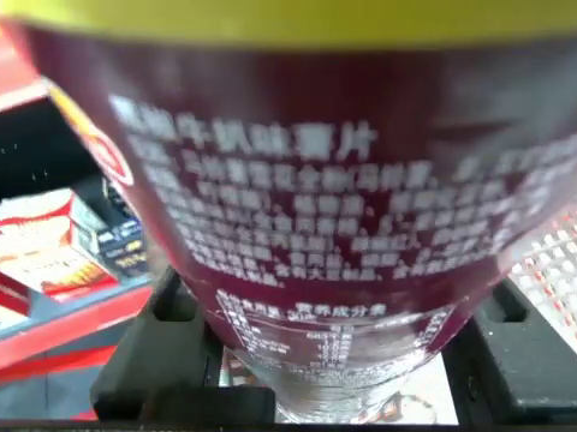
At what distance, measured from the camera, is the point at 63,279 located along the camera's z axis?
0.55m

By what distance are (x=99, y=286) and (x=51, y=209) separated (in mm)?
131

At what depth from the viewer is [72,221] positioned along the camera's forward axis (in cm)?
52.0

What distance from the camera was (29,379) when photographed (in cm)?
93.7

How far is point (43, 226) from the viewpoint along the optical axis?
20.43 inches

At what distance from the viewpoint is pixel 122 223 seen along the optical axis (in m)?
0.58

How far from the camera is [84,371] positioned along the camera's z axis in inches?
36.77

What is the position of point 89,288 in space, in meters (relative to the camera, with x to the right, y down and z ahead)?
(-0.292, 0.107, 0.581)

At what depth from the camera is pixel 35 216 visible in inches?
20.80

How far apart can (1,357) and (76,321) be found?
0.12 m

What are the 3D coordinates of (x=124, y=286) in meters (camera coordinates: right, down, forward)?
(-0.248, 0.107, 0.600)

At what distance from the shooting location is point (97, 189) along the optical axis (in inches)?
23.44

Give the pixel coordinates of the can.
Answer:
(325, 205)
